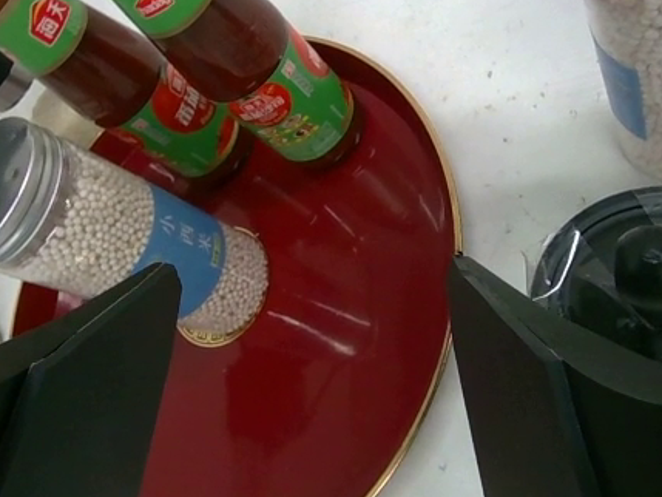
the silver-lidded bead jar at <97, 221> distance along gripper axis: 0.06 metres.
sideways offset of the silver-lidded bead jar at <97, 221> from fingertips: 0.09 metres to the left.
